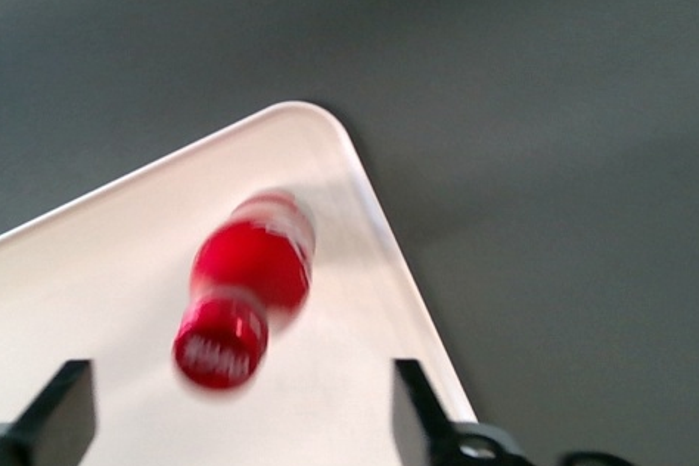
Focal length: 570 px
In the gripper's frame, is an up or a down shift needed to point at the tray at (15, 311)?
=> Down.
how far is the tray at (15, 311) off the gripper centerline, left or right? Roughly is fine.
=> Left: 6 inches.
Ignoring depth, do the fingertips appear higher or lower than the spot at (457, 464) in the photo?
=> Higher.
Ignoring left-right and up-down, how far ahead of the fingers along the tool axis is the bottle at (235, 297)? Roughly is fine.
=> 2 inches.
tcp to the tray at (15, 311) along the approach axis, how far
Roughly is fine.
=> 8 inches.
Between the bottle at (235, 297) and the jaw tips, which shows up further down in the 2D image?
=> The jaw tips.
